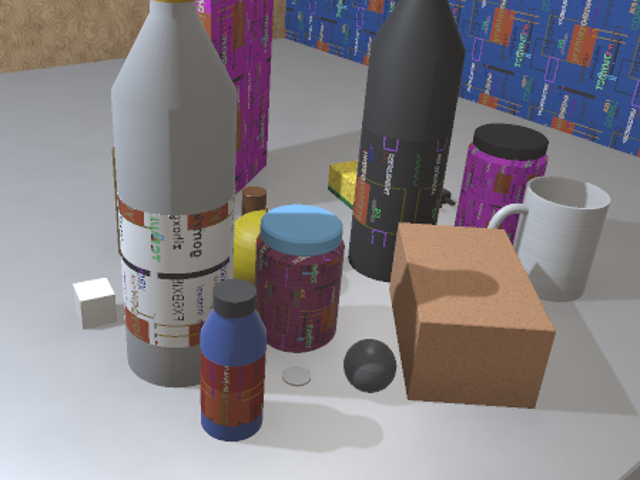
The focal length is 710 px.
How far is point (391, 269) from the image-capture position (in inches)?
28.57

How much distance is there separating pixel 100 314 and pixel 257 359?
0.20 meters

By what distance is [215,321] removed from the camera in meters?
0.48

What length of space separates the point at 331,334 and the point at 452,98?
0.24 meters

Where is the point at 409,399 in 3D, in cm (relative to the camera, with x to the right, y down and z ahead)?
(7.2, 12.8, 57.5)

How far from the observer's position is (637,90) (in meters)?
1.09

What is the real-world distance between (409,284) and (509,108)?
769 millimetres

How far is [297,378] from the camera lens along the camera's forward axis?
585mm

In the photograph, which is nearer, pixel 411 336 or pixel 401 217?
pixel 411 336

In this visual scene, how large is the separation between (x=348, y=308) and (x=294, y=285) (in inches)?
4.79

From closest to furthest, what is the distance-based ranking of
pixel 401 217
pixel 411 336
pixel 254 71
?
pixel 411 336 → pixel 401 217 → pixel 254 71

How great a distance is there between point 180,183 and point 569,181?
1.445ft

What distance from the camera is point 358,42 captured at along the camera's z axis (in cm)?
150.4

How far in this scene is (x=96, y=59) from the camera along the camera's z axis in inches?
54.79

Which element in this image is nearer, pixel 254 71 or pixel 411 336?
pixel 411 336

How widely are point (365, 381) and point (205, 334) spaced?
141 mm

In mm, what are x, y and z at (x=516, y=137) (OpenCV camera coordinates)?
(207, -108, 751)

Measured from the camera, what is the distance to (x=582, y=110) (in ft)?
3.83

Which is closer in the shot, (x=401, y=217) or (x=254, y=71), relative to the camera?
(x=401, y=217)

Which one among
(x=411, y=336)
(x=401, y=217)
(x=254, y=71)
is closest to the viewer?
(x=411, y=336)

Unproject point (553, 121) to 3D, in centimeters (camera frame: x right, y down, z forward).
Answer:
(39.5, -20.0, 121.0)

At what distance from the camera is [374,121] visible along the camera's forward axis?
0.67 metres

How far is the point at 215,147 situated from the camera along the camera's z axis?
1.586 ft
